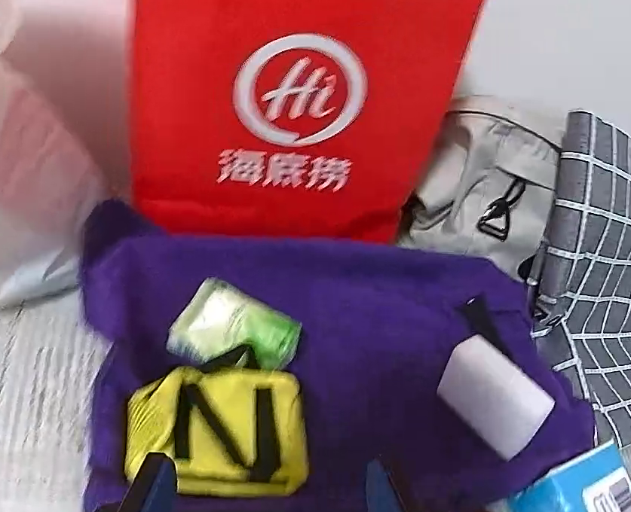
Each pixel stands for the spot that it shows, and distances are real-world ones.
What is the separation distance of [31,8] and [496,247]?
1.535ft

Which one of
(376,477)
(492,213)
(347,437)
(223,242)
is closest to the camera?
(376,477)

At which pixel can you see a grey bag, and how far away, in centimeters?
(491, 177), 40.9 centimeters

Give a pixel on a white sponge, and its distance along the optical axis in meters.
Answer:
[493, 403], 0.292 meters

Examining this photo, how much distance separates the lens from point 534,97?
48.4 cm

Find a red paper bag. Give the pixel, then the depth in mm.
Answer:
(295, 96), 304 mm

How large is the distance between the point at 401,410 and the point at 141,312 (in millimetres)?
197

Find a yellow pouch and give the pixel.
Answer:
[215,430]

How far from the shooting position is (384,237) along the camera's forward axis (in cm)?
41.5

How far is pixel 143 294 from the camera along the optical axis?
30.8 centimetres

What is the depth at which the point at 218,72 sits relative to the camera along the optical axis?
282mm

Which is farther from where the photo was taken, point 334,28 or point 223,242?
point 223,242

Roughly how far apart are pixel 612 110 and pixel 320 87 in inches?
18.07

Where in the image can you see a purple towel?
[384, 306]

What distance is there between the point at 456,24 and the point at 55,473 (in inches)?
15.40

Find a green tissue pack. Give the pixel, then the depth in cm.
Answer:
(234, 328), 30.3 cm

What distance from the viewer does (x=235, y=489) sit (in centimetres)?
23.0

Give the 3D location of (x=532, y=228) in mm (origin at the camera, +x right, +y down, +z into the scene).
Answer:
(209, -34, 414)

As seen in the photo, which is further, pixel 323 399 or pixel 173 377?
pixel 323 399

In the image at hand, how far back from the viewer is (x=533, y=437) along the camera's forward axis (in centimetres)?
29.2

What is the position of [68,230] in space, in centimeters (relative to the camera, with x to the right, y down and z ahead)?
(-17.4, -2.5, 29.9)

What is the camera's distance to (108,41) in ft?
1.103

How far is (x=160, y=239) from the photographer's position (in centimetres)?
33.7
